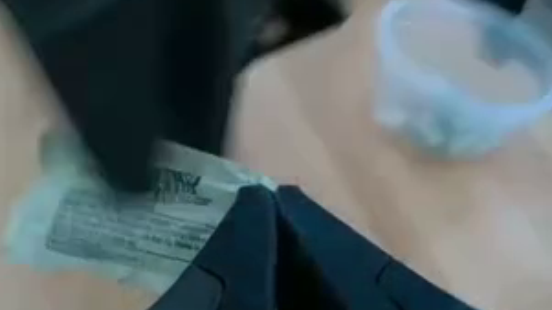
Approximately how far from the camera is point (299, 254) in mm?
83

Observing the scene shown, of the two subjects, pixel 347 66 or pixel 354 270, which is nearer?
pixel 354 270

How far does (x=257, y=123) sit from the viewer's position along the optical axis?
33.6 centimetres

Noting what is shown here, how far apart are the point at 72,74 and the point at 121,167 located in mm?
21

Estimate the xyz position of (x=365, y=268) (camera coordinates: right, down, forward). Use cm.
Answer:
(1.1, 1.4, 7.6)

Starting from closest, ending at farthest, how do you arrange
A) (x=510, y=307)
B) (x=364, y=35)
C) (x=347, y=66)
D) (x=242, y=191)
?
1. (x=242, y=191)
2. (x=510, y=307)
3. (x=347, y=66)
4. (x=364, y=35)

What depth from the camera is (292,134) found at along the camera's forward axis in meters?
0.336

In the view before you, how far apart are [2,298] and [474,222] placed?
23.0cm

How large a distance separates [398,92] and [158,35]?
23.7cm

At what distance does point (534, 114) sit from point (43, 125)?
0.834 feet

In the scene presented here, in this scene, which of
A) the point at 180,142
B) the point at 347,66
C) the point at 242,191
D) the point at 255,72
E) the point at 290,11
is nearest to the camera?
the point at 242,191

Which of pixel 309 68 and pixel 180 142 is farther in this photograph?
pixel 309 68

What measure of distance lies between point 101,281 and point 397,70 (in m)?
0.183

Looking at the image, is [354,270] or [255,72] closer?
[354,270]

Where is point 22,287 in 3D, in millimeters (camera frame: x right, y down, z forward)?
(-103, 53, 235)

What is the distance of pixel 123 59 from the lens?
0.364 ft

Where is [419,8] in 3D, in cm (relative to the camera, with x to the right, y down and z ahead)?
(8.8, -9.2, 37.5)

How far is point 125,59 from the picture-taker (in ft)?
0.364

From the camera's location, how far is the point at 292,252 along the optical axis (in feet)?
0.280

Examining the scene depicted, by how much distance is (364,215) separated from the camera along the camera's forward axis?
0.308 metres

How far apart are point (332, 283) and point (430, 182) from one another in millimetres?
275

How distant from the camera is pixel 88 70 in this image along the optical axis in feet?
0.367

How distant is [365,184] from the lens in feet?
1.062
